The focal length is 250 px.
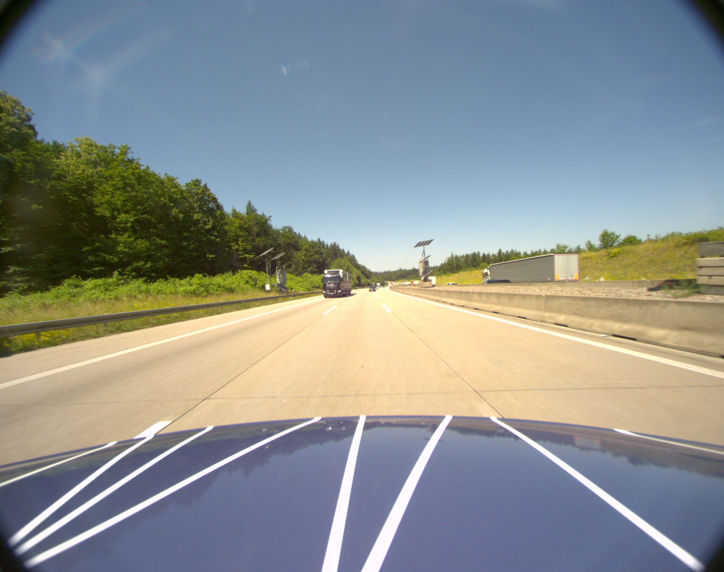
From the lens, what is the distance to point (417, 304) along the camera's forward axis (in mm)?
19856

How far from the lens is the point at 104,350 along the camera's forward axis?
7.43 meters

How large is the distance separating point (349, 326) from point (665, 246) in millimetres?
41304

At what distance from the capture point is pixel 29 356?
6.97m

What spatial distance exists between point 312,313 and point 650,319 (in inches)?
564

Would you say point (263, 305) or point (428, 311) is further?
point (263, 305)

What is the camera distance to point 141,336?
961cm

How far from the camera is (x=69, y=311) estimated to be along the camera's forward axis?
38.0 ft

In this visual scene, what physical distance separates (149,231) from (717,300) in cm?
4889

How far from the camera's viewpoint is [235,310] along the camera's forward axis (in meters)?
18.5

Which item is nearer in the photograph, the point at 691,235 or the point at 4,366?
the point at 4,366

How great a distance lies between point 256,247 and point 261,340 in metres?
66.3

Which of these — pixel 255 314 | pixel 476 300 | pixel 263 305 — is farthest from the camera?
pixel 263 305

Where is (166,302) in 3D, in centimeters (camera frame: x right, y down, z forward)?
(-1234, 82, 1593)

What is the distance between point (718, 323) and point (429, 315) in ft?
29.9

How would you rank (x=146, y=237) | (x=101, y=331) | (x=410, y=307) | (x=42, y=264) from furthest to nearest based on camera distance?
(x=146, y=237) → (x=42, y=264) → (x=410, y=307) → (x=101, y=331)

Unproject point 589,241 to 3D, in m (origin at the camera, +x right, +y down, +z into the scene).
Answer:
(39.89, -8.43, 44.92)

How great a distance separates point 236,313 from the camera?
57.6ft

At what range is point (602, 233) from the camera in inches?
1623

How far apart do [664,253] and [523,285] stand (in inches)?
1122

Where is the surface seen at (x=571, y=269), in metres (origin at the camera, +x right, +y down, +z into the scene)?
(19.65, -1.81, 24.01)

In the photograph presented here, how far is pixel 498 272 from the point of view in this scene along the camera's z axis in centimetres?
3801

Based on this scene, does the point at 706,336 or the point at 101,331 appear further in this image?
the point at 101,331
